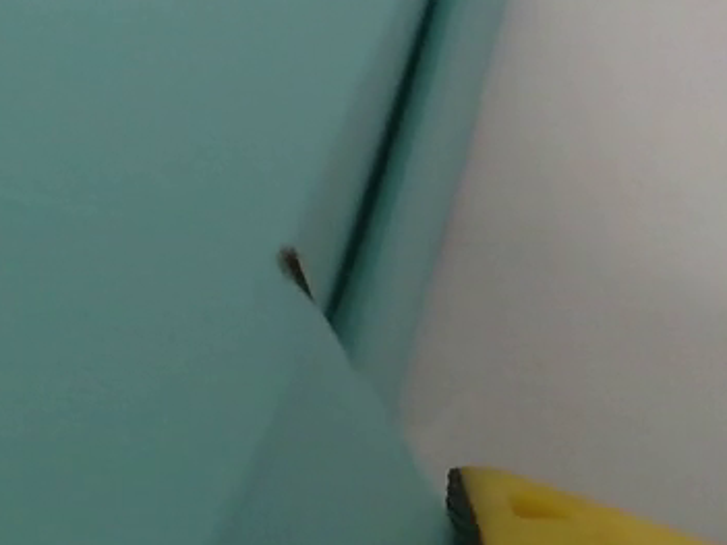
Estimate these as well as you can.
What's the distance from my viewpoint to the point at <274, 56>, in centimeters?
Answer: The point at <274, 56> sits about 11 cm away.
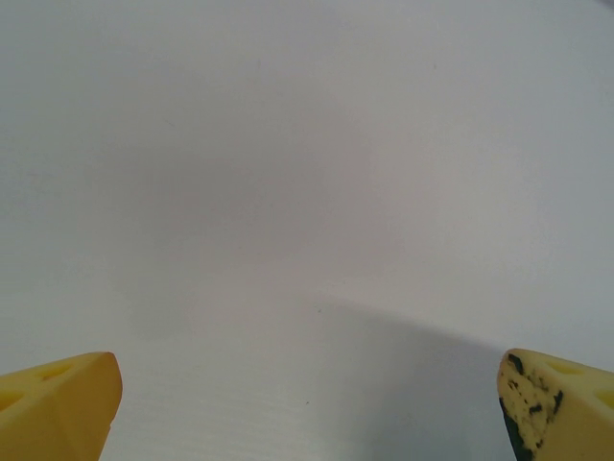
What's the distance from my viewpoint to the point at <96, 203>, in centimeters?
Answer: The point at <96, 203> sits about 18 cm away.
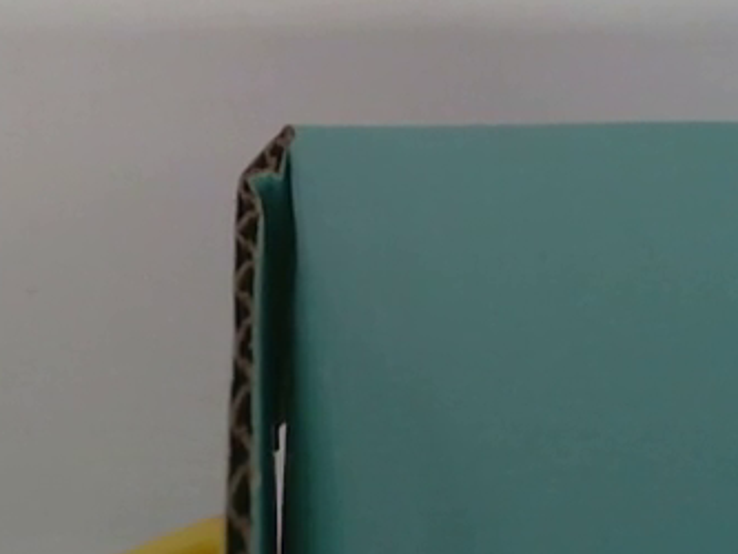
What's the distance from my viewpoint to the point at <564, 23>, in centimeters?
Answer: The point at <564, 23> sits about 32 cm away.
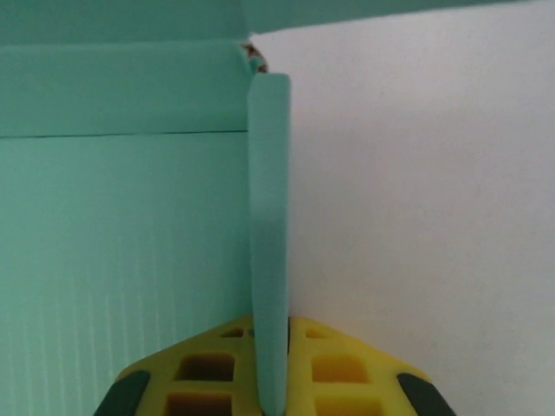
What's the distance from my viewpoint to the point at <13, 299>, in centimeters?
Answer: The point at <13, 299> sits about 10 cm away.
